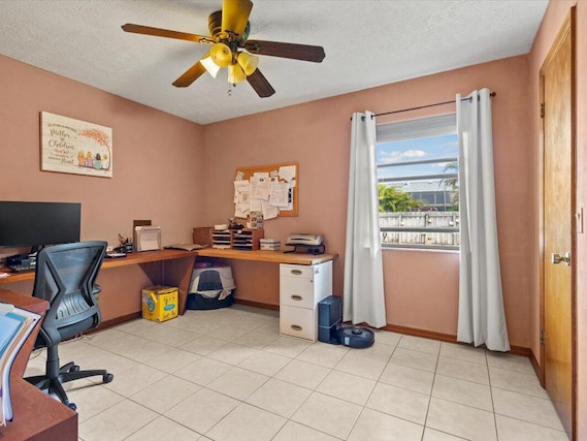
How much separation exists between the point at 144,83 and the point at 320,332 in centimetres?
298

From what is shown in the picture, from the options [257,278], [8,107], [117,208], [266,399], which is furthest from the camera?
[257,278]

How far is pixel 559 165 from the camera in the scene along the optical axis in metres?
1.88

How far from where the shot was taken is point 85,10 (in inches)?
79.5

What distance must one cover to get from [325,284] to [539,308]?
169 centimetres

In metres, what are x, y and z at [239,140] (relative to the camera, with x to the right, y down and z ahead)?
(-0.72, -1.06, 4.18)

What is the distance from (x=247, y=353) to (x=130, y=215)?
2064 millimetres

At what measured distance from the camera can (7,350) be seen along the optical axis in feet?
1.97

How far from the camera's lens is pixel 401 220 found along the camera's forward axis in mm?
3268

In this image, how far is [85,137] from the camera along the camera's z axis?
3.08 metres

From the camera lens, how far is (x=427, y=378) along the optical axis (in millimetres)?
2316

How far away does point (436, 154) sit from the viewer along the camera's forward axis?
10.2 ft

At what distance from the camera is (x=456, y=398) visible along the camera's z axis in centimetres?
208

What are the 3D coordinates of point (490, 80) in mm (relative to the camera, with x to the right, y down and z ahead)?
(1711, -1223, 2810)

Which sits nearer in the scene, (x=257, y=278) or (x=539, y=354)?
(x=539, y=354)

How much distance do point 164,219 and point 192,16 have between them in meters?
2.47

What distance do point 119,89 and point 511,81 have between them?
3693 mm

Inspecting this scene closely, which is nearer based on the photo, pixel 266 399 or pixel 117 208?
pixel 266 399

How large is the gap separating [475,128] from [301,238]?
6.20ft

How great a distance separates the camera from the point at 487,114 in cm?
273

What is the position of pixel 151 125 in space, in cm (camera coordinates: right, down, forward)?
(-173, -115, 375)

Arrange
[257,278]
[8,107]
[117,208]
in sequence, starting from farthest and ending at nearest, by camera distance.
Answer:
[257,278], [117,208], [8,107]

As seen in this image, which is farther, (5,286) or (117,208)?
(117,208)
